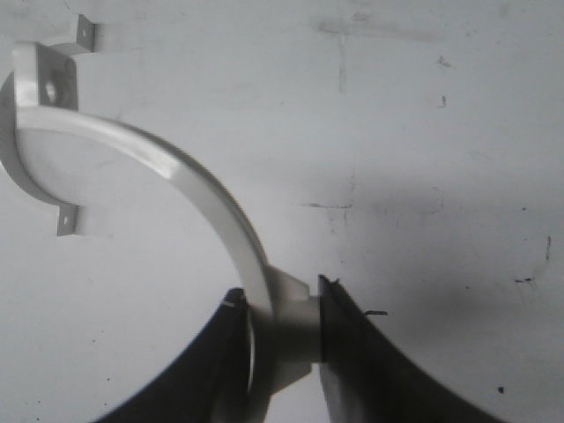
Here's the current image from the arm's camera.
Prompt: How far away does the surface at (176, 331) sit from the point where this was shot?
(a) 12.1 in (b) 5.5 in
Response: (a)

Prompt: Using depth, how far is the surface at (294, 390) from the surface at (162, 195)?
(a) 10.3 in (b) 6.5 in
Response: (b)

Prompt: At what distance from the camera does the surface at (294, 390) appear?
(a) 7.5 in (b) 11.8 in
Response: (b)

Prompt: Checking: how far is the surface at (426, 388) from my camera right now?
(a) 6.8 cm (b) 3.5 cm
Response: (a)

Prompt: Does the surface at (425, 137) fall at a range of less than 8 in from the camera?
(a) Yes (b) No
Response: (b)

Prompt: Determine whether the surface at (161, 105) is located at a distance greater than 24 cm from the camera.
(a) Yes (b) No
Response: (a)

